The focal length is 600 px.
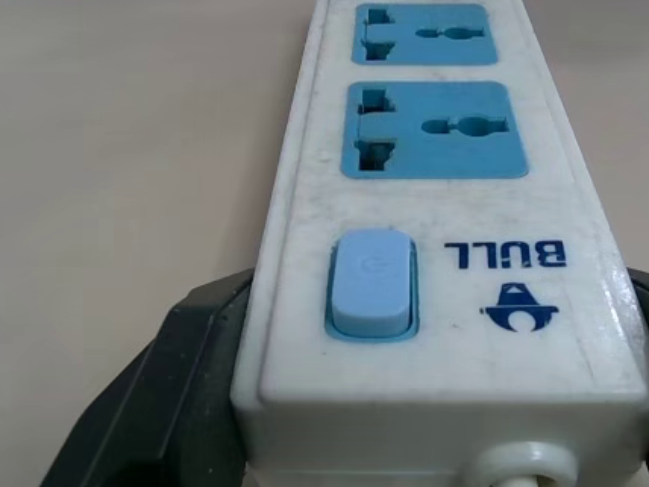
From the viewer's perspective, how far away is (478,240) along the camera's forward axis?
9.0 cm

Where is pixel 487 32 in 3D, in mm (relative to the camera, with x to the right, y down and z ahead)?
(39, -50, 140)

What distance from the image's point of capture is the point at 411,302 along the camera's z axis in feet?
0.266

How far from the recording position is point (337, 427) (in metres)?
0.077

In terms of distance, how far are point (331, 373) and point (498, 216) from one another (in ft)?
0.126

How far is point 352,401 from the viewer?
0.241 ft

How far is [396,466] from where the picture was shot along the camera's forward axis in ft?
0.278

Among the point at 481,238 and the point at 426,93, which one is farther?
the point at 426,93

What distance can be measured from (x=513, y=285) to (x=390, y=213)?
0.91 inches

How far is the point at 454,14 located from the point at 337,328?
10.1 cm

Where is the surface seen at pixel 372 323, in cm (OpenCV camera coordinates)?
(0.6, 1.0, 7.8)

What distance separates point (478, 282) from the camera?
8.4 cm

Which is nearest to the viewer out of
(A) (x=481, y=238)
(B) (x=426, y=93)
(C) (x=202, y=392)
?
(C) (x=202, y=392)

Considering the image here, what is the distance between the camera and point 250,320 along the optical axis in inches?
3.29

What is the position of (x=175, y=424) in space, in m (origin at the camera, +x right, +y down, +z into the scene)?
(-0.015, 0.019, 0.063)

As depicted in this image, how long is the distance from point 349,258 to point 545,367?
3.0cm

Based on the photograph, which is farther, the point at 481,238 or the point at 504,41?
the point at 504,41

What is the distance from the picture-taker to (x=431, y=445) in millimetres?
80

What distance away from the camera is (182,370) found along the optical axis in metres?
0.069

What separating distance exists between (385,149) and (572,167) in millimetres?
33

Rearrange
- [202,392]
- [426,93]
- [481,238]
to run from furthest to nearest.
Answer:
[426,93]
[481,238]
[202,392]

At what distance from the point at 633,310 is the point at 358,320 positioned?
3.7 centimetres

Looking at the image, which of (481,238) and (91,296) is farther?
(91,296)
